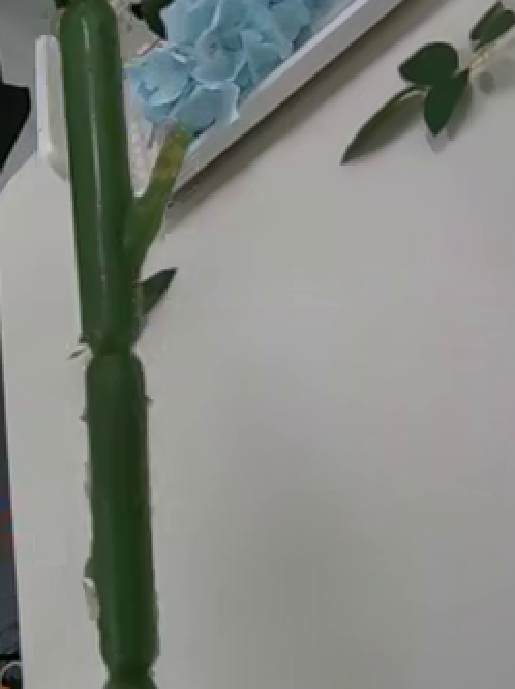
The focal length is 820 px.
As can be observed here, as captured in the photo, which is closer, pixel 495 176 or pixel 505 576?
pixel 505 576

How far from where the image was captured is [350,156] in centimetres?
63.4

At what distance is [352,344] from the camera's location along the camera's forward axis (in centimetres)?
53.0

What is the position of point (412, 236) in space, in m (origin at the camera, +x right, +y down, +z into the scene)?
(0.099, -0.069, 0.548)

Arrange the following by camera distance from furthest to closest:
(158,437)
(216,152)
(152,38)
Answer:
(152,38)
(216,152)
(158,437)

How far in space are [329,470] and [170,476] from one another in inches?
5.23

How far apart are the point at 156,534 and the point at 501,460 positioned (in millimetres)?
237

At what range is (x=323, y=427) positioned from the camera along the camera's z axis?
0.506 meters

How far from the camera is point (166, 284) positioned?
0.699 metres

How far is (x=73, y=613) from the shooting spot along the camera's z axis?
1.816ft

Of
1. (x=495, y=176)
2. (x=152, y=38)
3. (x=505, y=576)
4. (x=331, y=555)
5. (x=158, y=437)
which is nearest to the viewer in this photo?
(x=505, y=576)

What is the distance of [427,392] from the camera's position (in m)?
0.475

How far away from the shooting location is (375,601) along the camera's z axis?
0.422 m

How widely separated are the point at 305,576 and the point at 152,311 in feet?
1.013

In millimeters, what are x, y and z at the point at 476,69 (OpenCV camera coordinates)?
(150, -190, 599)

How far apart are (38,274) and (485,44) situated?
497 mm

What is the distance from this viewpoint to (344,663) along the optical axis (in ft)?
1.351

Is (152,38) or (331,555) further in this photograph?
(152,38)

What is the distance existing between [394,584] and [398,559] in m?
0.013

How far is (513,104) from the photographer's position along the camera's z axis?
21.93 inches

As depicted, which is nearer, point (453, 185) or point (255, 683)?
point (255, 683)

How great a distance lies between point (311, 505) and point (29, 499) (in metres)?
0.287

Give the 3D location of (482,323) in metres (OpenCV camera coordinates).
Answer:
(0.125, -0.011, 0.478)
